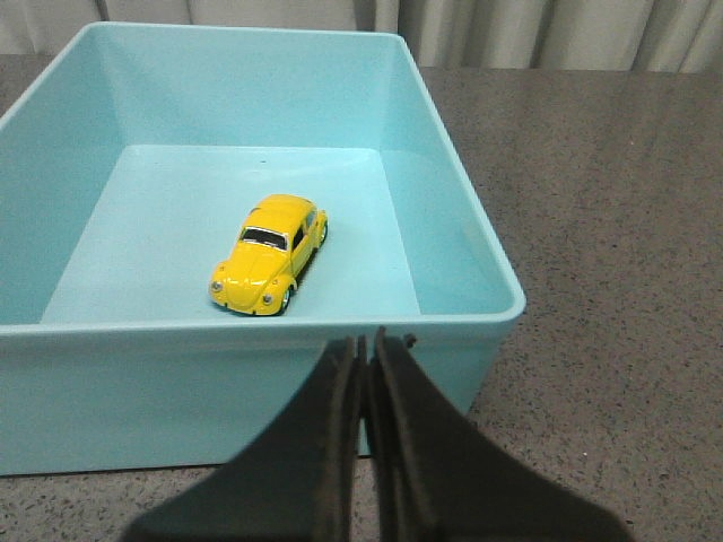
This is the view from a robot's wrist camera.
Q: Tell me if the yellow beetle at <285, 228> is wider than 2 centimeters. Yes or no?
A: yes
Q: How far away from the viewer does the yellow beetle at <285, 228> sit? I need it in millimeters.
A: Roughly 336 millimeters from the viewpoint.
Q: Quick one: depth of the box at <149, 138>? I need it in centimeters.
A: The box at <149, 138> sits about 47.2 centimeters away.
